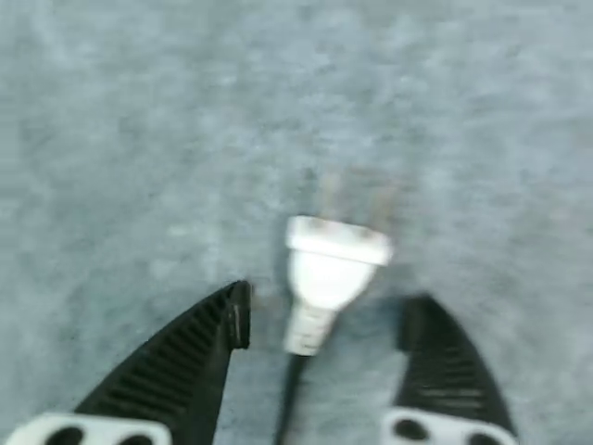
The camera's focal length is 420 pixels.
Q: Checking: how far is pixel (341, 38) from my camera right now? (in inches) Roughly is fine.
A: I'd estimate 4 in.
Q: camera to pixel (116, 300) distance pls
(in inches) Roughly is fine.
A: 6 in.
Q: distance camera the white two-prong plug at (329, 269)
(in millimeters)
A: I'd say 120 mm.
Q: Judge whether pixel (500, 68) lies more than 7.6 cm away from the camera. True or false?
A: true
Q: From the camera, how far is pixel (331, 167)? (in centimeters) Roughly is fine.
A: About 12 cm from the camera.
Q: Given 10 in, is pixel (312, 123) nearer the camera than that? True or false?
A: true
